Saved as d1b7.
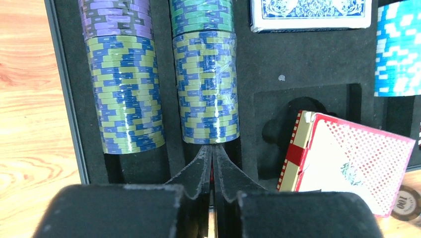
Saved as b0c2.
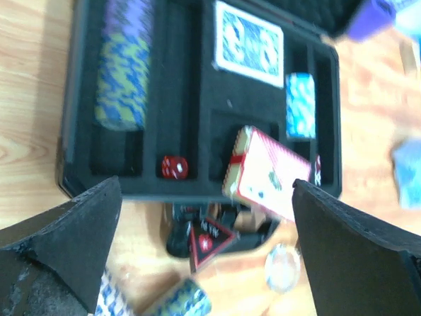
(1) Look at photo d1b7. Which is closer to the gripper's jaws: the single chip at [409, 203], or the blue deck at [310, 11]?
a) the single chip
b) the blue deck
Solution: b) the blue deck
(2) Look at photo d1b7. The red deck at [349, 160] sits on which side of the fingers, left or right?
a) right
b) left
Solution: a) right
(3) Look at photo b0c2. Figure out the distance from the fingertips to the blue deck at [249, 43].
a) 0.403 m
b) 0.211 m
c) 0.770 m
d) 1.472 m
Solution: b) 0.211 m
